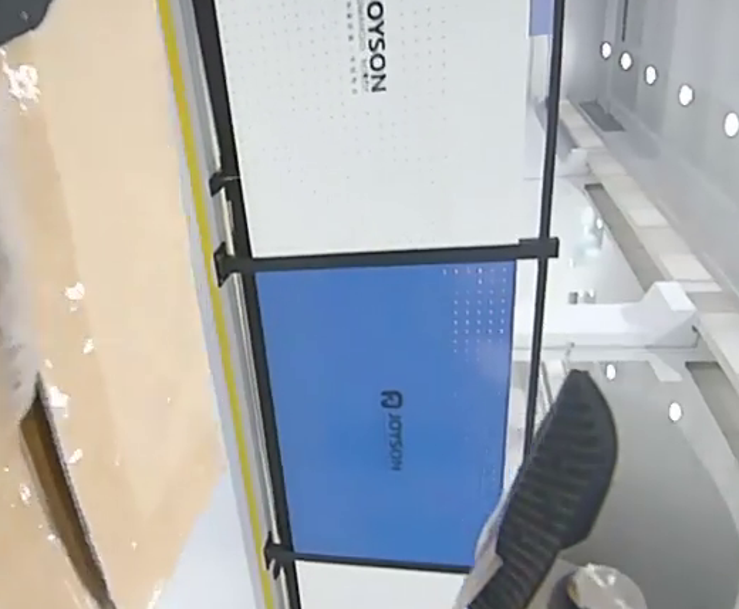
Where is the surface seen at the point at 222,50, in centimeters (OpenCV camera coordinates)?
(-50.6, -84.4, 231.5)

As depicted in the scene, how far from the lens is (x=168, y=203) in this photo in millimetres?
243

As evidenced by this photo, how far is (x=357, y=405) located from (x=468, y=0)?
1.545m

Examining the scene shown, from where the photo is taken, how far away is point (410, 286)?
2.595 meters

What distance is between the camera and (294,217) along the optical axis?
2540 millimetres

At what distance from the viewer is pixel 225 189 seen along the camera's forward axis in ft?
8.285

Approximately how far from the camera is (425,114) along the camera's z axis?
2327 mm

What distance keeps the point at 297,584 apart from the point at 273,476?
66.1cm

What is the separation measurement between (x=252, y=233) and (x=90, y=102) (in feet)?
7.983

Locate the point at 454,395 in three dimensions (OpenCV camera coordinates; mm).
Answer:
(309, 384, 2772)

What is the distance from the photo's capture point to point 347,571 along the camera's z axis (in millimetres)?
3241

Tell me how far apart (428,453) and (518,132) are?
1.329 m

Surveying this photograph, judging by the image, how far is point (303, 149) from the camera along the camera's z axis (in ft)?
7.963

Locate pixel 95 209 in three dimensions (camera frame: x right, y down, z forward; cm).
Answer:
(-8.1, -2.7, 19.4)

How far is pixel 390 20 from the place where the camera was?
221.4 centimetres

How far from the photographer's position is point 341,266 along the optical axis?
2.596 m
